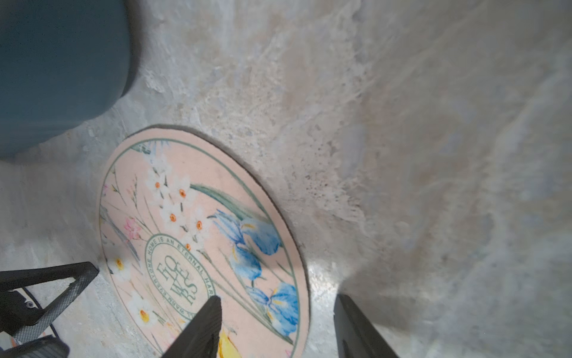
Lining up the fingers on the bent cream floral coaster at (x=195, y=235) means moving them 5.3 cm left and 0.6 cm up.
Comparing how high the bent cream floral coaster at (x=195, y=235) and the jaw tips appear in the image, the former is higher.
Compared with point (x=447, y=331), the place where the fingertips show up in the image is higher.
